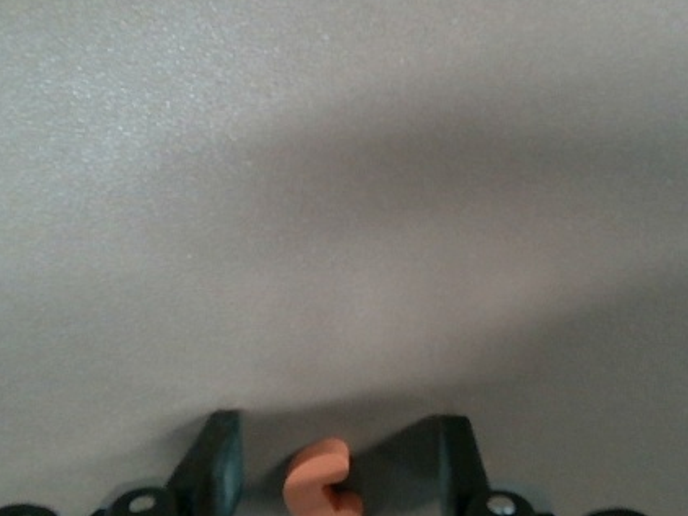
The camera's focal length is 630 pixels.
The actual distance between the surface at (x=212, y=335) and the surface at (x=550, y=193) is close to 3 inches.
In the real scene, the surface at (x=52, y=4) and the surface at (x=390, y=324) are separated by 4 inches, point to point.
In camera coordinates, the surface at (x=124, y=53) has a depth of 6 inches.
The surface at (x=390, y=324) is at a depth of 6 inches.
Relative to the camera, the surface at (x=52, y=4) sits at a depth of 6 inches.
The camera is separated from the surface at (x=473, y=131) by 6 inches.
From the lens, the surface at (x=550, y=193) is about 6 inches away.
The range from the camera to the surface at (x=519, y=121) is 6 inches.
